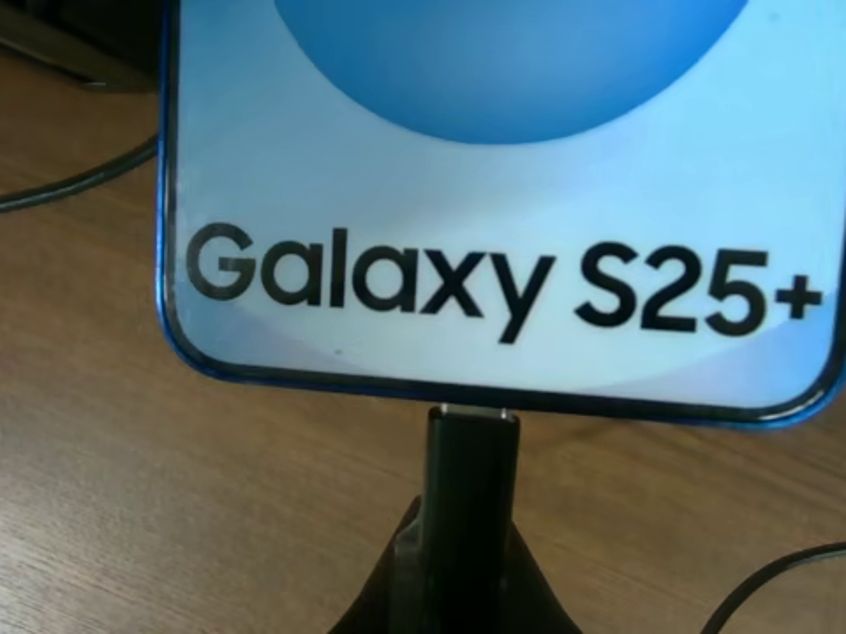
Input: How much lateral travel brings the tool tip in line with the phone at (517, 199) (centimetres)?
Output: 0.5 to the right
Input: up or down, tool frame, gripper line to the phone at (517, 199), how far
Answer in centimetres.
Output: 5.7 up
